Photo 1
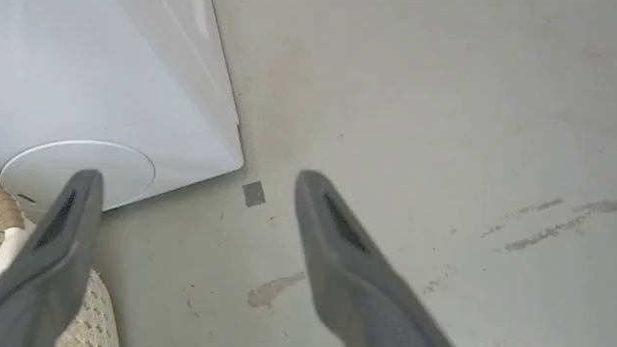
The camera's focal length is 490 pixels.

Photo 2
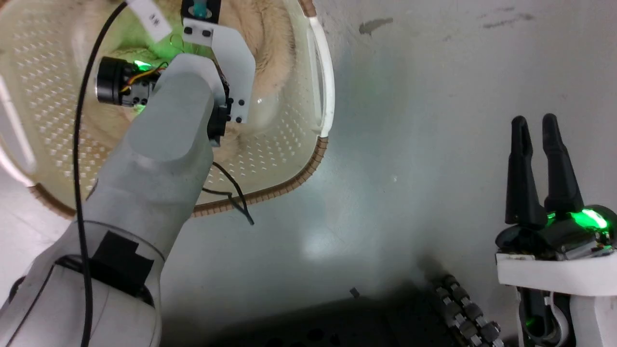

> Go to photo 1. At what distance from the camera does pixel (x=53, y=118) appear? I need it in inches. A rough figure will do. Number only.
10
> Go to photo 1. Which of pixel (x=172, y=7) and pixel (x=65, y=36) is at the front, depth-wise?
pixel (x=65, y=36)
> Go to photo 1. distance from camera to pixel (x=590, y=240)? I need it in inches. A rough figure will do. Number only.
14
